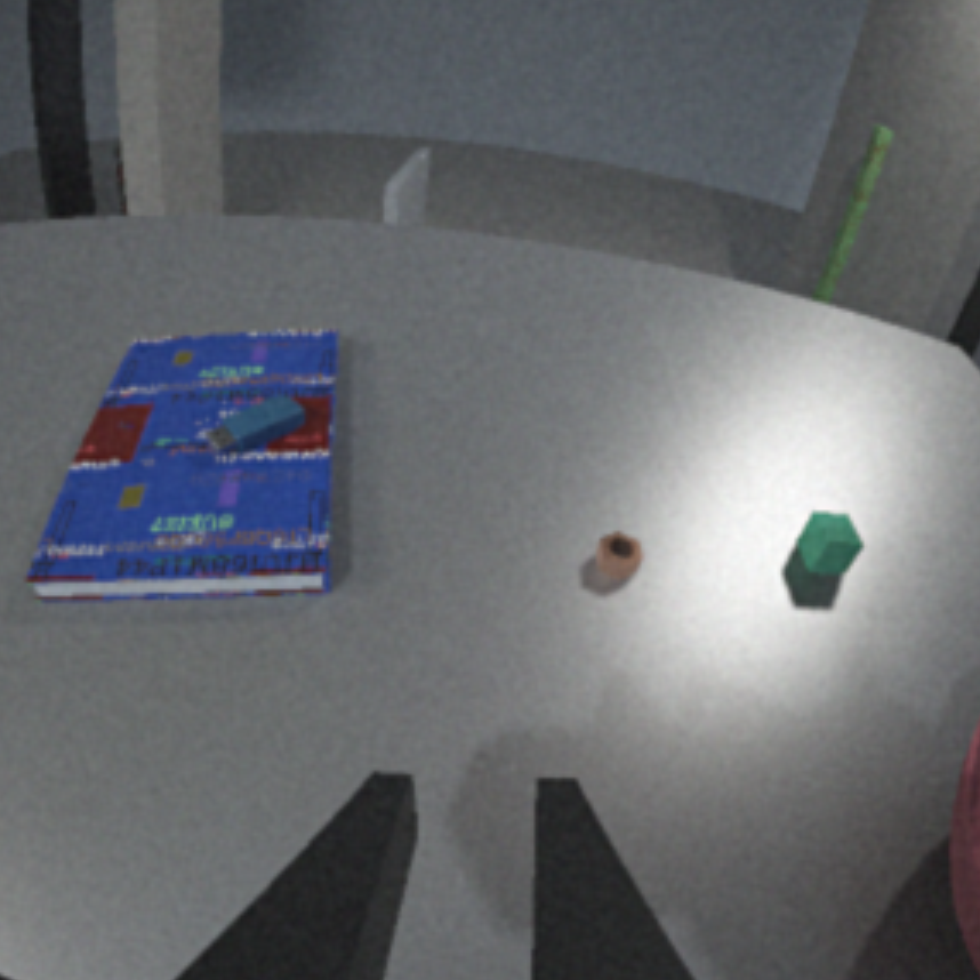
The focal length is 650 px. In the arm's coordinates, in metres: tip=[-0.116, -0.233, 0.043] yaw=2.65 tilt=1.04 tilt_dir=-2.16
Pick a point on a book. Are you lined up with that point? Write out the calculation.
Book: pixel (186, 495)
Where the gripper would land if lowered vertically: (450, 912)
Offset right in the picture ≈ -0.116 m
Offset up in the picture ≈ 0.134 m
Picture right, in the arm's axes = (cos(yaw), sin(yaw)) = (cos(2.65), sin(2.65)) = (-0.882, 0.472)
Picture up, in the arm's axes = (-sin(yaw), cos(yaw)) = (-0.472, -0.882)
Move = offset right × picture right + offset up × picture up = -0.116 × (-0.882, 0.472) + 0.134 × (-0.472, -0.882) = (0.039, -0.173) m
Target = tip + move = (-0.116, -0.233) + (0.039, -0.173) = (-0.077, -0.406) m
Length of the move = √(0.039² + (-0.173)²) = 0.177 m
Lined up (within 0.02 m)? 0.177 ≥ 0.02, so no
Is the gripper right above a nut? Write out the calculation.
Nut: pixel (625, 549)
Where the gripper would land if lowered vertically: (450, 912)
Offset right in the picture ≈ 0.058 m
Offset up in the picture ≈ 0.140 m
Picture right, in the arm's axes = (cos(yaw), sin(yaw)) = (cos(2.65), sin(2.65)) = (-0.882, 0.472)
Picture up, in the arm's axes = (-sin(yaw), cos(yaw)) = (-0.472, -0.882)
Move = offset right × picture right + offset up × picture up = 0.058 × (-0.882, 0.472) + 0.140 × (-0.472, -0.882) = (-0.117, -0.096) m
Target = tip + move = (-0.116, -0.233) + (-0.117, -0.096) = (-0.233, -0.329) m
Length of the move = √((-0.117)² + (-0.096)²) = 0.151 m
Lined up (within 0.02 m)? 0.151 ≥ 0.02, so no
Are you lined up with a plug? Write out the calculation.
Plug: pixel (258, 426)
Where the gripper would land if lowered vertically: (450, 912)
Offset right in the picture ≈ -0.096 m
Offset up in the picture ≈ 0.169 m
Picture right, in the arm's axes = (cos(yaw), sin(yaw)) = (cos(2.65), sin(2.65)) = (-0.882, 0.472)
Picture up, in the arm's axes = (-sin(yaw), cos(yaw)) = (-0.472, -0.882)
Move = offset right × picture right + offset up × picture up = -0.096 × (-0.882, 0.472) + 0.169 × (-0.472, -0.882) = (0.005, -0.194) m
Target = tip + move = (-0.116, -0.233) + (0.005, -0.194) = (-0.111, -0.427) m
Length of the move = √(0.005² + (-0.194)²) = 0.194 m
Lined up (within 0.02 m)? 0.194 ≥ 0.02, so no
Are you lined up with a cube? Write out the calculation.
Cube: pixel (830, 543)
Where the gripper would land if lowered vertically: (450, 912)
Offset right in the picture ≈ 0.145 m
Offset up in the picture ≈ 0.141 m
Picture right, in the arm's axes = (cos(yaw), sin(yaw)) = (cos(2.65), sin(2.65)) = (-0.882, 0.472)
Picture up, in the arm's axes = (-sin(yaw), cos(yaw)) = (-0.472, -0.882)
Move = offset right × picture right + offset up × picture up = 0.145 × (-0.882, 0.472) + 0.141 × (-0.472, -0.882) = (-0.194, -0.056) m
Target = tip + move = (-0.116, -0.233) + (-0.194, -0.056) = (-0.310, -0.289) m
Length of the move = √((-0.194)² + (-0.056)²) = 0.202 m
Lined up (within 0.02 m)? 0.202 ≥ 0.02, so no
